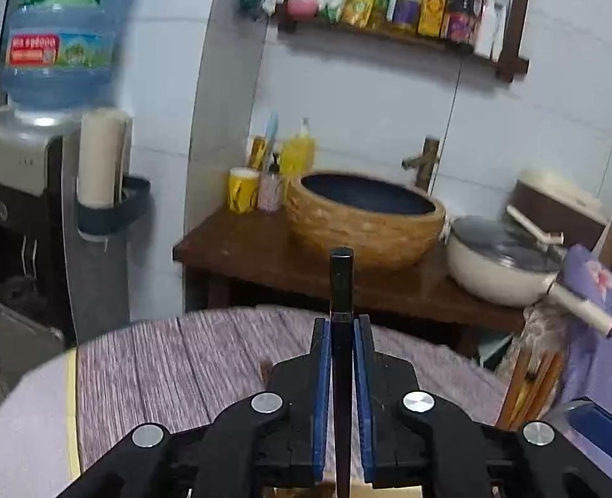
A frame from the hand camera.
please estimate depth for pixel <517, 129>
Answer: Approx. 100 cm.
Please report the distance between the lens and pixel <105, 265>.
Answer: Approx. 82 cm.
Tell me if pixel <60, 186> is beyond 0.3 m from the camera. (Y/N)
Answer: Y.
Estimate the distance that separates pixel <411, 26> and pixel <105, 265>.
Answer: Approx. 98 cm.
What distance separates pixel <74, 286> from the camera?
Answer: Approx. 70 cm.
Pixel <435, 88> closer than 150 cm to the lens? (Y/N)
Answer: Y.
